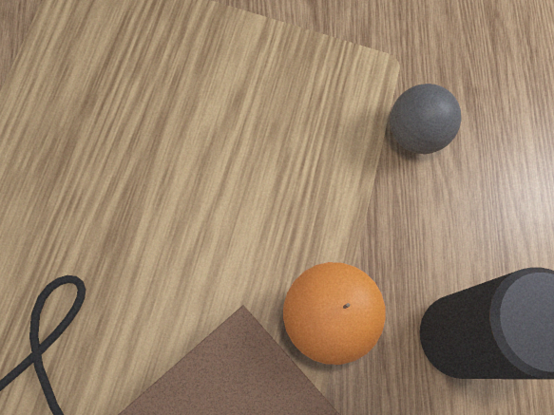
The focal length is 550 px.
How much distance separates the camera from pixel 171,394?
0.371 m, roughly.
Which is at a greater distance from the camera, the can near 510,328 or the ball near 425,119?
The ball, it's more distant.
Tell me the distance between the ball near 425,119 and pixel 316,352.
Somewhere around 0.198 m.
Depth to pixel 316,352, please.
Around 0.367 m.
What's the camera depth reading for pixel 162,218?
Around 0.434 m.
